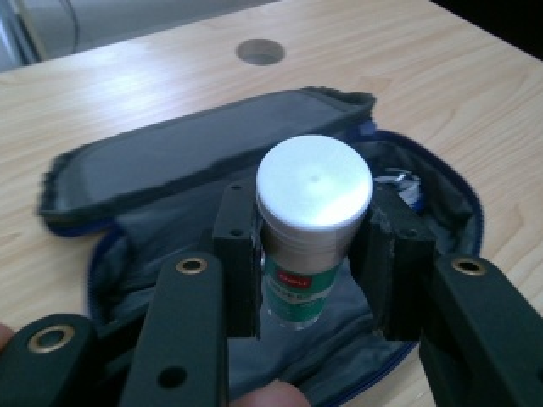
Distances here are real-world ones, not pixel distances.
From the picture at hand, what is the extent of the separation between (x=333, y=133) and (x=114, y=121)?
17.9 cm

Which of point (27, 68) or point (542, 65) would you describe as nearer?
point (27, 68)

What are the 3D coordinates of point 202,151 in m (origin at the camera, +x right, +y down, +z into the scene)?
(-0.041, -0.031, 0.222)

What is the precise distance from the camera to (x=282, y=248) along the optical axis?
0.317 feet

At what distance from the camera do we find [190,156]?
0.716 ft

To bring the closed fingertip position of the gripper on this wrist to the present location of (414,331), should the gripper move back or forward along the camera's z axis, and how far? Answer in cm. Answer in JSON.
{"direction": "back", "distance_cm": 3.0}

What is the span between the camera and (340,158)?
97 millimetres

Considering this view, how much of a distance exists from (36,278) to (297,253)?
184mm

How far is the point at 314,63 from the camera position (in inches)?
14.19

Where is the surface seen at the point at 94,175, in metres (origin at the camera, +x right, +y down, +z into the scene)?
(-0.107, -0.017, 0.220)

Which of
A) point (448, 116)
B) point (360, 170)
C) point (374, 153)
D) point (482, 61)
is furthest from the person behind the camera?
point (482, 61)

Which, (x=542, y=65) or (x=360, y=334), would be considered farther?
(x=542, y=65)

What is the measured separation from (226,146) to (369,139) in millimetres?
96

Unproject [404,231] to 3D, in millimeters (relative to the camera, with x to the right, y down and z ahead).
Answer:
(29, 6, 82)

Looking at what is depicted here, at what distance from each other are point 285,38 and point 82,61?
203 mm

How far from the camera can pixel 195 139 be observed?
23.8cm

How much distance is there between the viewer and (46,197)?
0.692ft

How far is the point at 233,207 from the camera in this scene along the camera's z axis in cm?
9.3

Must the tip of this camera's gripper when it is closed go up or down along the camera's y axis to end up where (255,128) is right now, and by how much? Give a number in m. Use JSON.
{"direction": "up", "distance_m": 0.056}

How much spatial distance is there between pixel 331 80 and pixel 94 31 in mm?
1430

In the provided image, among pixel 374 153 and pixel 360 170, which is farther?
pixel 374 153

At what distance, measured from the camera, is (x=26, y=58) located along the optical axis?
4.607 feet

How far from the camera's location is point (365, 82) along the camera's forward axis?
1.137 ft

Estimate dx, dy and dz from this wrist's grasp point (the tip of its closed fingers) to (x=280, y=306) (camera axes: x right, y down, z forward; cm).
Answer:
(-0.6, 3.4, 3.3)

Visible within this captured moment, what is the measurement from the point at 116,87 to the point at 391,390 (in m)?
0.312

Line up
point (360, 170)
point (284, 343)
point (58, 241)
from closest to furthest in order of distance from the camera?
point (360, 170) < point (284, 343) < point (58, 241)

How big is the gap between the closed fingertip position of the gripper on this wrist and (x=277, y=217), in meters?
0.025
